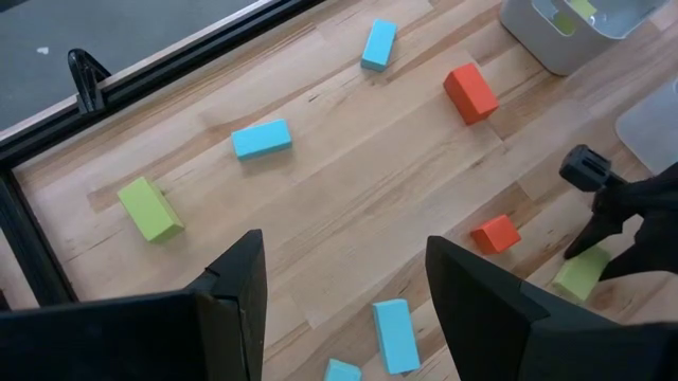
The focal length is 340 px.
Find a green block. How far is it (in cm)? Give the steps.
Pixel: (148, 207)
Opposite edges: (131, 182), (168, 237)
Apparent size = sqrt((168 - 131)**2 + (237 - 182)**2) = 66 px
Physical size ~ 6.5 cm
Depth = focal length * physical size / apparent size = 340 * 6.5 / 66 = 33.5 cm
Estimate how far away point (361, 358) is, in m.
0.334
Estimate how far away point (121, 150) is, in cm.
37.1
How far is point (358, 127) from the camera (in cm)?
39.5
